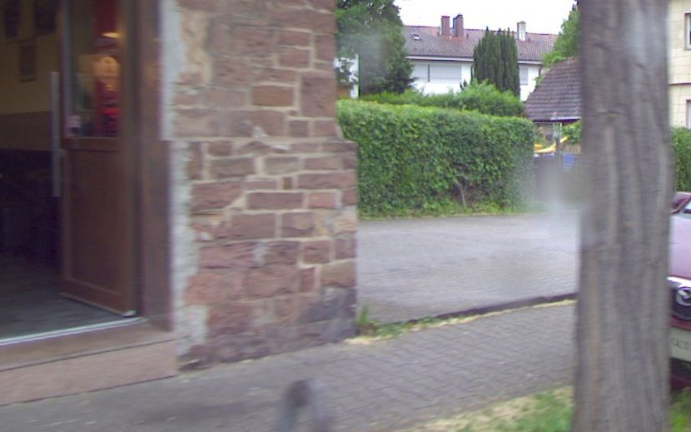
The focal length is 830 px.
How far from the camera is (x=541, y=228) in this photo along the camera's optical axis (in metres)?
13.6

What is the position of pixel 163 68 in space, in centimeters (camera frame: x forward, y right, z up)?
(478, -101, 81)

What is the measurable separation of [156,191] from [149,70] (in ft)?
2.27

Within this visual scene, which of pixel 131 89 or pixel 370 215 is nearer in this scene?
pixel 131 89

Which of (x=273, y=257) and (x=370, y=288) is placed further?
(x=370, y=288)

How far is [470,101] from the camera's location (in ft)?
105

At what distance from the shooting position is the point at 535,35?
69448 mm

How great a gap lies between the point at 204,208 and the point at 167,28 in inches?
39.9

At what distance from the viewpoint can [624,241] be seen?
4.65 meters

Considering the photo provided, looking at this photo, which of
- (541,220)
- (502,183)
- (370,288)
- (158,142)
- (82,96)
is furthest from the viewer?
(502,183)

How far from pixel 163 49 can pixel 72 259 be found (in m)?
1.79

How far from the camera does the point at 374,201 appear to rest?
1549 centimetres

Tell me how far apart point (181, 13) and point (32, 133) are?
475cm

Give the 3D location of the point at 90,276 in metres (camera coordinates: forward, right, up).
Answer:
(5.70, -1.65, -0.37)

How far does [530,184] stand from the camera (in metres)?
17.9

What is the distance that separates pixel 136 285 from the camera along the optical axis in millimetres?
5217

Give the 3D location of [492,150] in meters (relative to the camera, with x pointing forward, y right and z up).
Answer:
(17.32, 3.14, 1.35)

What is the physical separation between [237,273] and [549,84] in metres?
30.8

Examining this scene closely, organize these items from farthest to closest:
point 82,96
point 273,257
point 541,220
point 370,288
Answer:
point 541,220
point 370,288
point 82,96
point 273,257

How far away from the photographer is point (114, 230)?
533 centimetres

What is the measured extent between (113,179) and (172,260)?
2.62 ft

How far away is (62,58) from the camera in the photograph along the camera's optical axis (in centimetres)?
573

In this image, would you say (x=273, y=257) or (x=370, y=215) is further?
(x=370, y=215)
